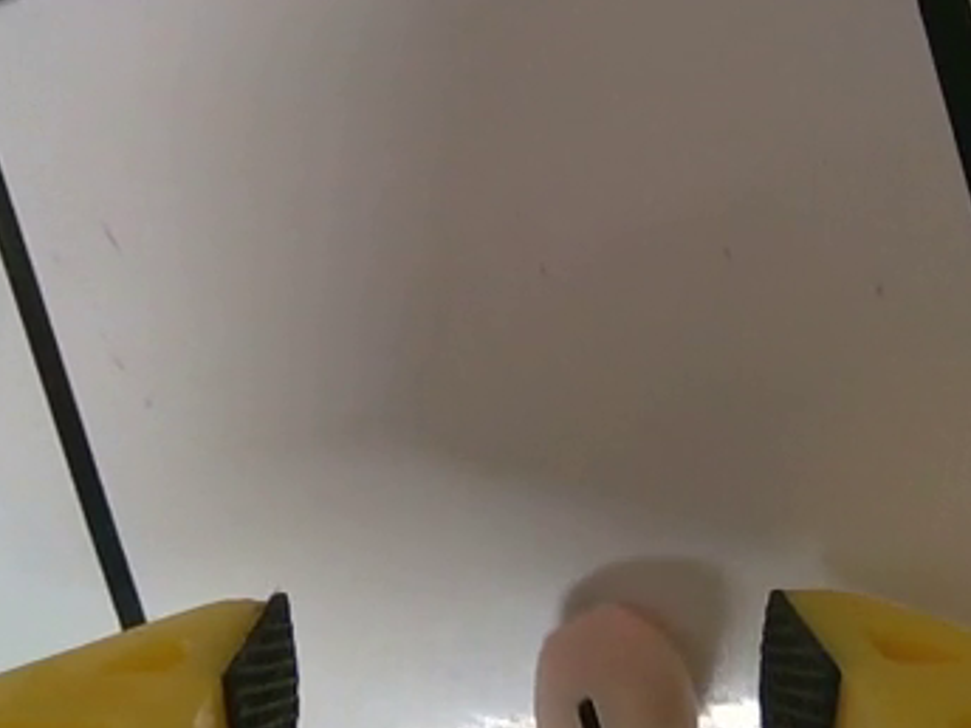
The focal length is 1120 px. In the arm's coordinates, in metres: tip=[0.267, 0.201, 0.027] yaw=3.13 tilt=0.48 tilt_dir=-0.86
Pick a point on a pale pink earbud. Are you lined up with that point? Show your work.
Pale pink earbud: pixel (611, 684)
Spot straight below the gripper: (582, 573)
Gap right in the picture ~ 0.004 m
Gap up in the picture ~ -0.010 m
Picture right, in the arm's axes = (cos(yaw), sin(yaw)) = (cos(3.13), sin(3.13)) = (-1.000, 0.012)
Picture up, in the arm's axes = (-sin(yaw), cos(yaw)) = (-0.012, -1.000)
Move = gap right * picture right + gap up * picture up = 0.004 * (-1.000, 0.012) + (-0.010) * (-0.012, -1.000) = (-0.004, 0.010) m
New position = tip + move = (0.267, 0.201) + (-0.004, 0.010) = (0.263, 0.211) m
Distance to move = sqrt((-0.004)**2 + 0.010**2) = 0.011 m
Lined up (within 0.02 m)? 0.011 < 0.02, so yes
